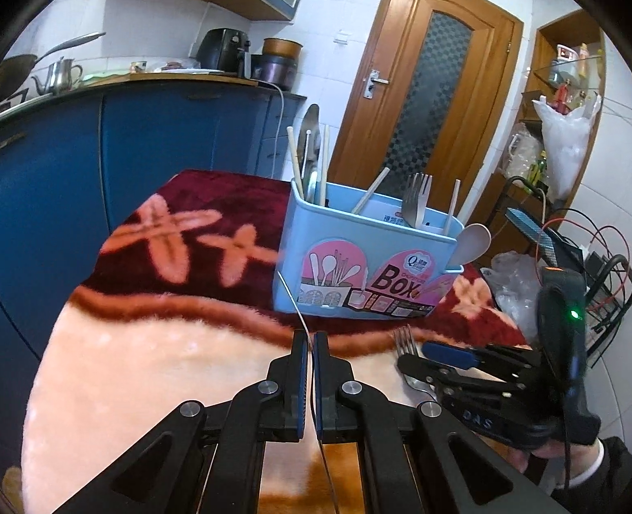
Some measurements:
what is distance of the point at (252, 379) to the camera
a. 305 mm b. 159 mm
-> b
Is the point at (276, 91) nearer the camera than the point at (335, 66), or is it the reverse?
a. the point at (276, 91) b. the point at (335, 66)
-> a
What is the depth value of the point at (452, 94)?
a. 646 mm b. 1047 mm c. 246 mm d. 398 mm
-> b
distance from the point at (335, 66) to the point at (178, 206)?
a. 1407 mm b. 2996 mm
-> a
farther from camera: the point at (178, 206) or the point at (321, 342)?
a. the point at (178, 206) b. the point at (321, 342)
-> a
